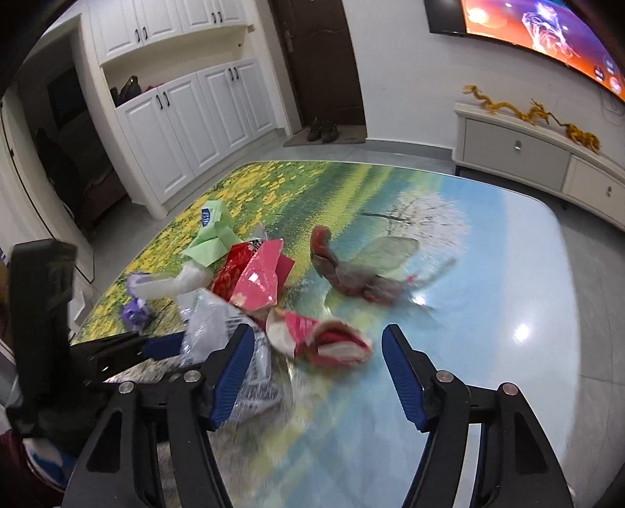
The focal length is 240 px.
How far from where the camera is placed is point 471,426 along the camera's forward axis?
101 mm

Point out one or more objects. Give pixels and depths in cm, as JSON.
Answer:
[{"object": "crumpled reddish bag", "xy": [351, 273], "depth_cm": 18.1}, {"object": "glossy table", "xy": [508, 273], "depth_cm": 16.7}, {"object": "torn pink-and-white wrapper", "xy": [324, 340], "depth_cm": 14.2}]

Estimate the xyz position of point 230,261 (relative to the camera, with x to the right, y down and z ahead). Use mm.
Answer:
(-77, -4, 203)

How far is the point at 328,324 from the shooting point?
0.471 feet

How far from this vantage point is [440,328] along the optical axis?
0.154 metres

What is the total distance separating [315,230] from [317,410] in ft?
0.402

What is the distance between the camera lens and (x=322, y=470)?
105mm

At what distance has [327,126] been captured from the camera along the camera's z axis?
1744mm

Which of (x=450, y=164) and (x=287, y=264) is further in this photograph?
(x=450, y=164)

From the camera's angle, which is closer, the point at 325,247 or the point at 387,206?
the point at 325,247

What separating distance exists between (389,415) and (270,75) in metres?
2.514

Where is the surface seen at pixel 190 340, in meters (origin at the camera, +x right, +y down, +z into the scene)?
(-0.083, 0.048, 0.136)

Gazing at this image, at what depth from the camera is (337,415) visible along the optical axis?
0.130 meters

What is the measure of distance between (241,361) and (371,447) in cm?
9.5

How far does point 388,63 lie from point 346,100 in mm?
900

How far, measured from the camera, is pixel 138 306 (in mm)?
203

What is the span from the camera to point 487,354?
0.130 metres

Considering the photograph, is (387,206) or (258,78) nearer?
(387,206)
